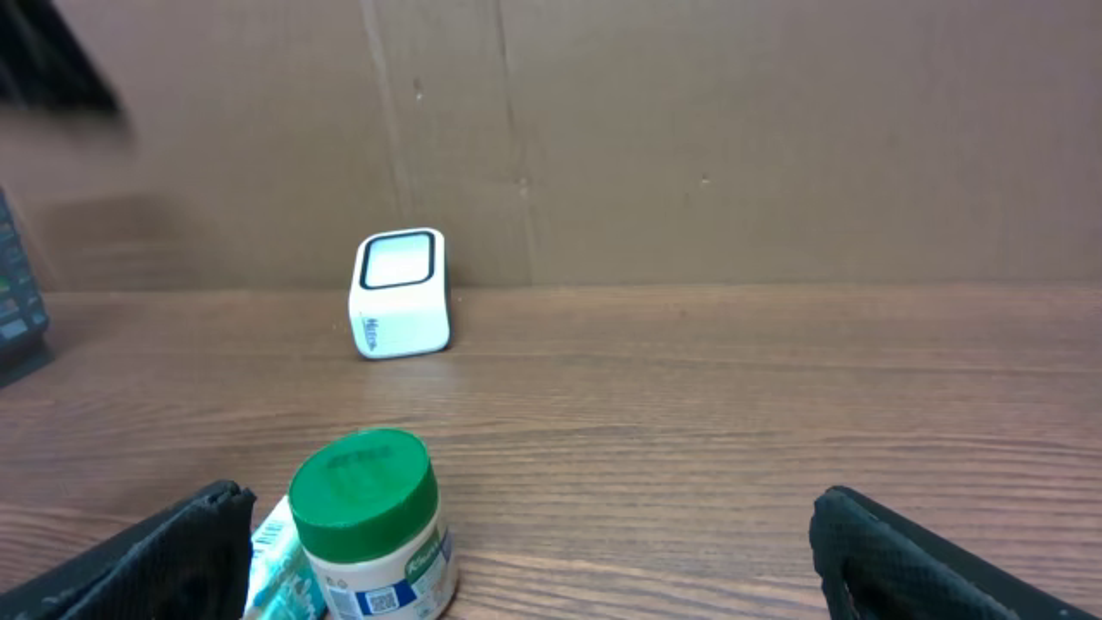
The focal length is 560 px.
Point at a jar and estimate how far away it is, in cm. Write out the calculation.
Position in the image: (365, 496)
Edge pixels: (306, 550), (440, 513)
Span in the image = √((440 - 306)² + (550 - 513)²) = 139 px
Actual span ≈ 6.0 cm
Depth = focal length × actual span / span in the image = 560 × 6.0 / 139 = 24.2 cm
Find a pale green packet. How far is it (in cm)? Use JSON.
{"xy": [284, 595], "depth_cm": 26.1}
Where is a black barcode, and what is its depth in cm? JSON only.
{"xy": [384, 595], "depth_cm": 25.3}
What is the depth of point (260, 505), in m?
0.37
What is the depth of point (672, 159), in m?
0.57
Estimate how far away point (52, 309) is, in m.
0.76
